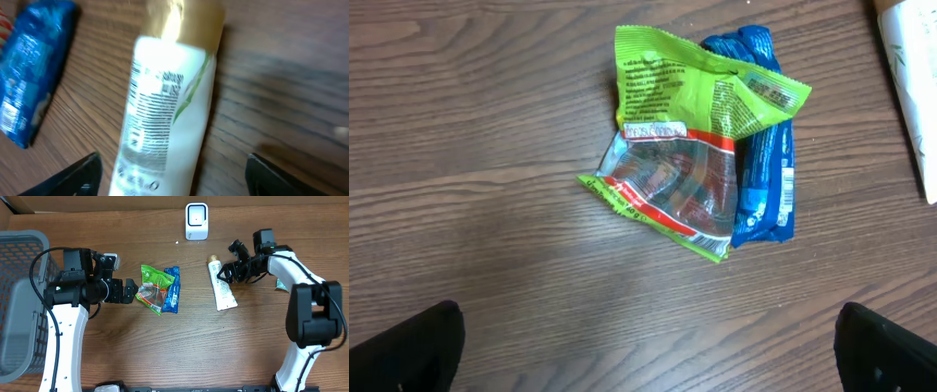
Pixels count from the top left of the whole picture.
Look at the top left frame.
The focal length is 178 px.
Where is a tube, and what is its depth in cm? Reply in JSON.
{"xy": [163, 109], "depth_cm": 9.4}
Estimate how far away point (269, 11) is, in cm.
10.7
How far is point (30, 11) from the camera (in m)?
0.18
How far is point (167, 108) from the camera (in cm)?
9.4
